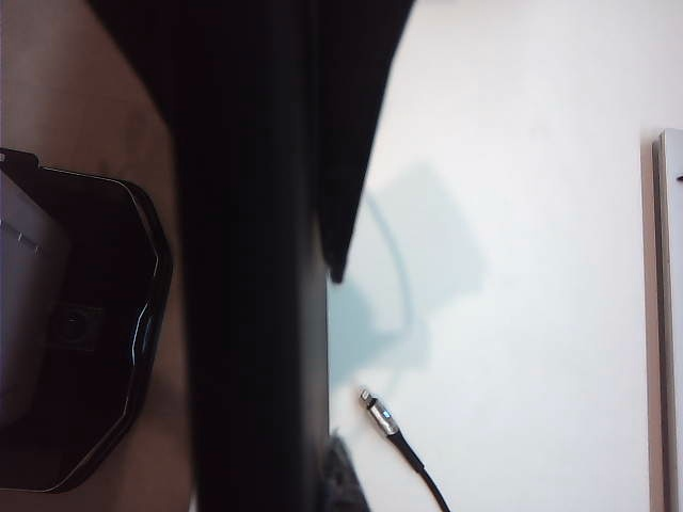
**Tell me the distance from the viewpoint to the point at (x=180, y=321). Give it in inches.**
That's 10.1 in.

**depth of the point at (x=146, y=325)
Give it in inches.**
Looks like 10.0 in.

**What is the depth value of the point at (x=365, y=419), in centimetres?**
Close to 26.2 cm.

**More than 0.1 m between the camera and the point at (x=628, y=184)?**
yes

